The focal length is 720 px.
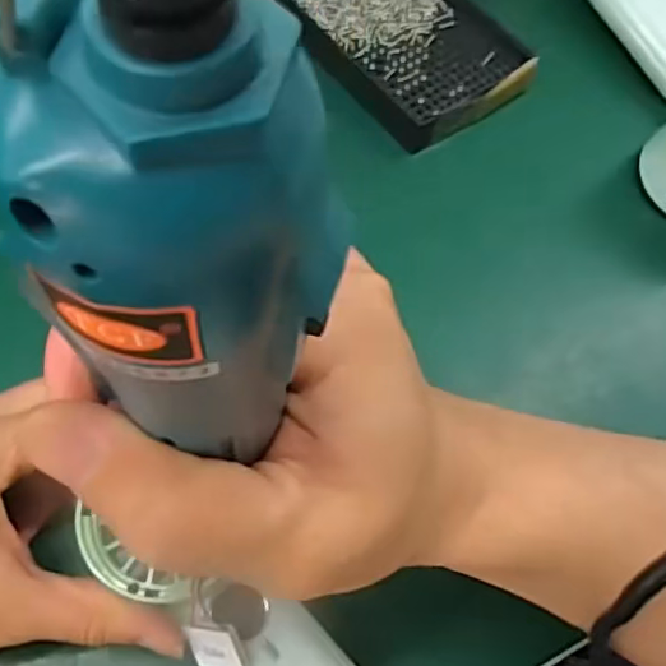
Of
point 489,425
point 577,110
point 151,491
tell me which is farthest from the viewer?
point 577,110

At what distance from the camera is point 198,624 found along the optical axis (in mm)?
253

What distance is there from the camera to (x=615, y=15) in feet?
1.515

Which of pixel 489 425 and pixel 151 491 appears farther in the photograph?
pixel 489 425

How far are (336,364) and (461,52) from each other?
34.7 centimetres

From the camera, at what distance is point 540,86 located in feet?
1.512

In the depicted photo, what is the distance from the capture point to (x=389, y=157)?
417mm

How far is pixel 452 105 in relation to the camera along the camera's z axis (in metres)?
0.421

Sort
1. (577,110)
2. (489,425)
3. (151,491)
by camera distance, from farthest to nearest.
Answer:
(577,110) → (489,425) → (151,491)

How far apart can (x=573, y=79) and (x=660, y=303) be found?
151 mm

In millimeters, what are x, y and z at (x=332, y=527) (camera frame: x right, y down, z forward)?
(-2, 40, 148)

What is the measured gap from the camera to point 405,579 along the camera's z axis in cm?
30.9

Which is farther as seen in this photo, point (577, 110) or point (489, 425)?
point (577, 110)

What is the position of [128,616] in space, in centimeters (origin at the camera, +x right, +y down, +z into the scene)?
(-7.5, 10.1, 24.7)

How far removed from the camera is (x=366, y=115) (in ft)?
1.394

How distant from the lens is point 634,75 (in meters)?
0.464

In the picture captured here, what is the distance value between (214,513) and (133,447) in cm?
1.9

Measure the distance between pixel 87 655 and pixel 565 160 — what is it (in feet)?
1.187

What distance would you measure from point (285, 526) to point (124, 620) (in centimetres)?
14.0

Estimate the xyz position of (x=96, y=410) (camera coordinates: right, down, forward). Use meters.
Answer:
(-0.043, 0.014, 0.123)

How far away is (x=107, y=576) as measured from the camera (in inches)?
9.96

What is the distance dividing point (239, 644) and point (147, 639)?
0.033m
